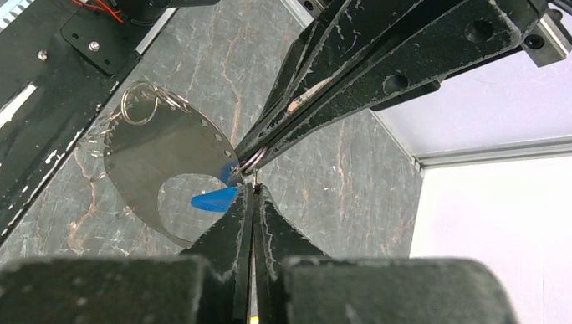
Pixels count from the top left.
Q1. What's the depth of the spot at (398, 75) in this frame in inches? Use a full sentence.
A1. The distance between the camera and the spot at (398, 75) comes out to 5.5 in.

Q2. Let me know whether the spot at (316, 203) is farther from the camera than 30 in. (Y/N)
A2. N

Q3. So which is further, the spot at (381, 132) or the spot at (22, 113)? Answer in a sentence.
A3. In this photo, of the spot at (381, 132) and the spot at (22, 113), the more distant one is the spot at (381, 132).

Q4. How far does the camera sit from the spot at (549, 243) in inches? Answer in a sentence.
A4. Seen from the camera, the spot at (549, 243) lies at a depth of 28.2 in.

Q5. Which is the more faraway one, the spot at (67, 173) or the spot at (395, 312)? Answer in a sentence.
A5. Of the spot at (67, 173) and the spot at (395, 312), the one farther from the camera is the spot at (67, 173).

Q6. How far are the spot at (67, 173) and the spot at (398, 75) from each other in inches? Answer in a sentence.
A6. The straight-line distance between the spot at (67, 173) and the spot at (398, 75) is 13.6 in.

